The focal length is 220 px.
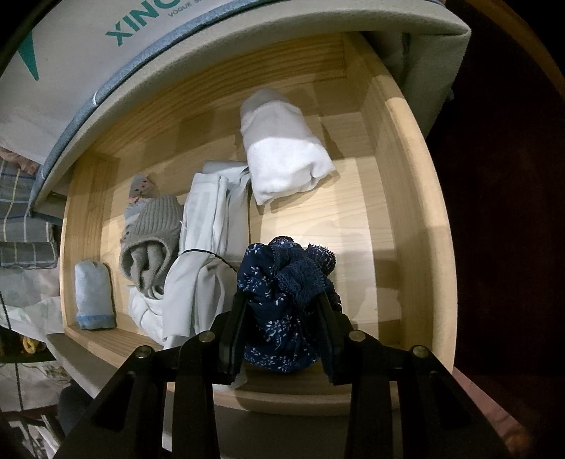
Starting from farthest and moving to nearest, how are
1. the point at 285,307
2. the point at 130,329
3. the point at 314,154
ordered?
the point at 130,329, the point at 314,154, the point at 285,307

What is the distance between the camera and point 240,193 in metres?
0.181

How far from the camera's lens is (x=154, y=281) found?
15.4cm

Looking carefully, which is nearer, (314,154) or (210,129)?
(314,154)

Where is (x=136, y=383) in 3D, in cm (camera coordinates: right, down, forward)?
(-5.0, 5.0, 4.8)

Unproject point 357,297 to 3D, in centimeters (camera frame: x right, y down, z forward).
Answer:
(6.3, 5.0, 16.7)

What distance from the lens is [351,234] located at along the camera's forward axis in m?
0.176

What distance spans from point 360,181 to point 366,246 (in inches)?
2.29

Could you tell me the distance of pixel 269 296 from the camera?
0.343ft

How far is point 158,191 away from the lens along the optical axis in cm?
24.2

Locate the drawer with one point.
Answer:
[406,212]

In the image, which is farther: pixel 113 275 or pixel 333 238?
pixel 113 275

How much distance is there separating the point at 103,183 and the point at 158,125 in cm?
15.4

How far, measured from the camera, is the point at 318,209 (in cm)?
18.7

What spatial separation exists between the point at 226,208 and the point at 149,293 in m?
0.104

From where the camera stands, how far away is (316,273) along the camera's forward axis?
0.379 feet

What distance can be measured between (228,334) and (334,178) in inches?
6.22

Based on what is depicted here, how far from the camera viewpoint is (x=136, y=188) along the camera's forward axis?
22.9 centimetres
